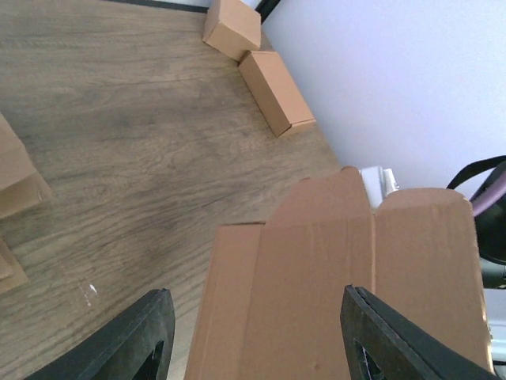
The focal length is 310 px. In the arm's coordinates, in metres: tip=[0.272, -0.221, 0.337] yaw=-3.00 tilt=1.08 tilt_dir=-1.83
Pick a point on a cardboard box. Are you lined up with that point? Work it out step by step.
Cardboard box: pixel (280, 272)
Where the gripper would land if lowered straight down: (80, 349)
Error right in the image ~ 0.078 m
Error up in the image ~ 0.040 m
Image right, in the arm's axes = (cos(yaw), sin(yaw)) = (cos(-3.00), sin(-3.00)) = (-0.990, -0.141)
Image up, in the arm's axes = (-sin(yaw), cos(yaw)) = (0.141, -0.990)
Move = error right * image right + error up * image up = 0.078 * (-0.990, -0.141) + 0.040 * (0.141, -0.990) = (-0.072, -0.051) m
Goal = tip + move = (0.272, -0.221) + (-0.072, -0.051) = (0.200, -0.272) m
Distance to move = sqrt((-0.072)**2 + (-0.051)**2) = 0.088 m
Lined up (within 0.02 m)? 0.088 >= 0.02, so no
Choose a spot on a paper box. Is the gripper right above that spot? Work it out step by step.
Paper box: pixel (24, 189)
Where the gripper would land if lowered straight down: (80, 349)
Error right in the image ~ -0.098 m
Error up in the image ~ 0.150 m
Image right, in the arm's axes = (cos(yaw), sin(yaw)) = (cos(-3.00), sin(-3.00)) = (-0.990, -0.141)
Image up, in the arm's axes = (-sin(yaw), cos(yaw)) = (0.141, -0.990)
Move = error right * image right + error up * image up = -0.098 * (-0.990, -0.141) + 0.150 * (0.141, -0.990) = (0.118, -0.135) m
Goal = tip + move = (0.272, -0.221) + (0.118, -0.135) = (0.390, -0.356) m
Distance to move = sqrt(0.118**2 + (-0.135)**2) = 0.179 m
Lined up (within 0.02 m)? 0.179 >= 0.02, so no
